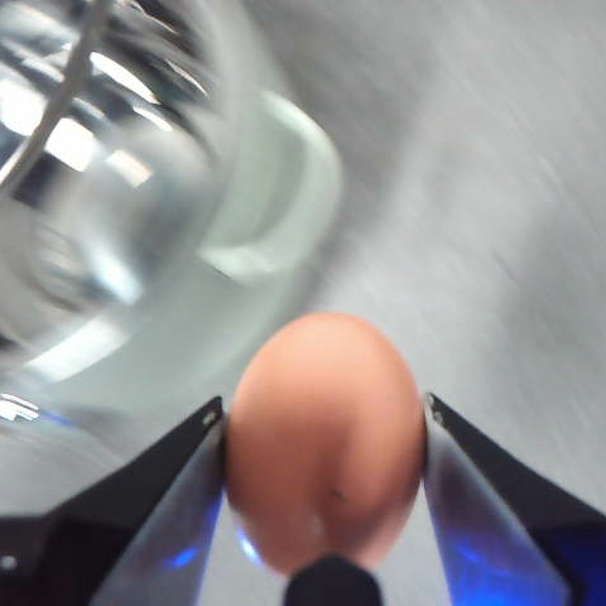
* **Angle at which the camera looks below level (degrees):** 71 degrees
